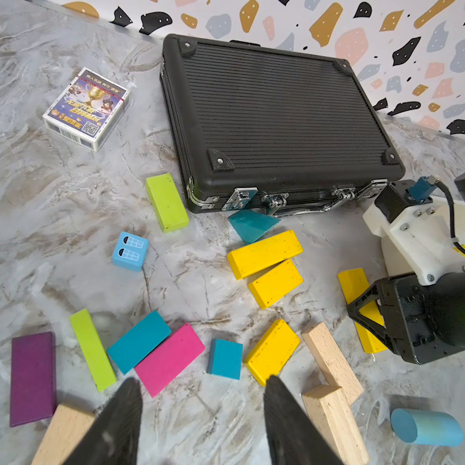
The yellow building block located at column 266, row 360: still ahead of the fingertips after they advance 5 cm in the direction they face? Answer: yes
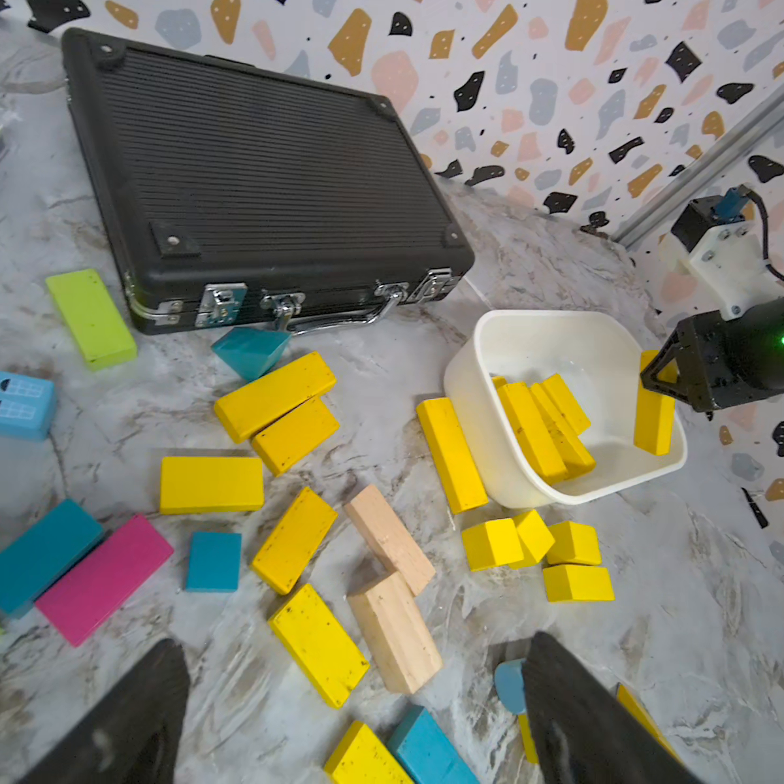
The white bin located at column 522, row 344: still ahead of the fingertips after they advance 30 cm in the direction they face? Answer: yes
